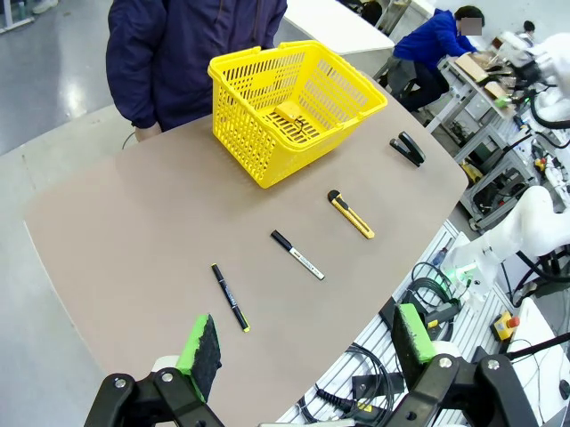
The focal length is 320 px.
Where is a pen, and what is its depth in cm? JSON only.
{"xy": [230, 298], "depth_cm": 54.5}
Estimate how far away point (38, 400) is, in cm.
90.7
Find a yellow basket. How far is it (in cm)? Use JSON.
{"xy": [273, 144], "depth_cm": 54.7}
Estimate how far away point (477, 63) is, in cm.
202.0
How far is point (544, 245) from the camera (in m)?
0.66
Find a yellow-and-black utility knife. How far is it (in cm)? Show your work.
Position in the image: (335, 197)
Edge pixels: (329, 191), (373, 235)
Size in pixels = √((373 - 329)² + (235 - 191)²) = 62 px
Physical size ≈ 14.6 cm
Depth = focal length × physical size / size in pixels = 320 × 14.6 / 62 = 75.4 cm
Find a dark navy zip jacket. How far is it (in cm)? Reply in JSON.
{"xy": [163, 44], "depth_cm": 64.0}
